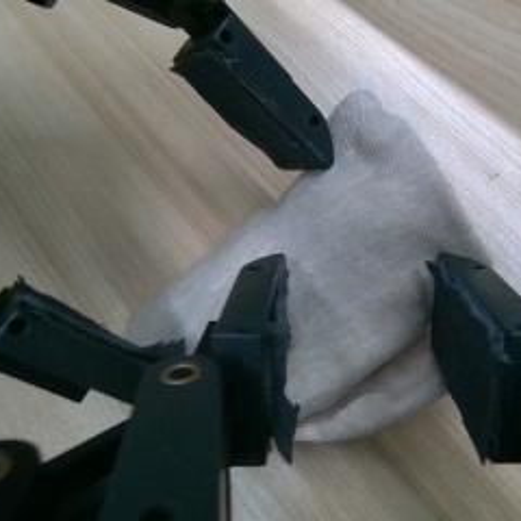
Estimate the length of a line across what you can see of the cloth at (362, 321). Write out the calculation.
True span: about 5.3 cm
Opposite edges: (253, 215), (437, 394)
Apparent span = sqrt((437 - 253)^2 + (394 - 215)^2) = 257 px
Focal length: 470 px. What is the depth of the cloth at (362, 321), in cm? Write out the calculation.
Depth = focal length * true span / apparent span = 470 * 5.3 / 257 = 9.7 cm
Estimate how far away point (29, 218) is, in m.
0.16
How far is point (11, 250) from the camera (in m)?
0.15
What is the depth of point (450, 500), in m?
0.11
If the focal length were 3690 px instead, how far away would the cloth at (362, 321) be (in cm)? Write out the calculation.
Depth = focal length * true span / apparent span = 3690 * 5.3 / 257 = 76.1 cm
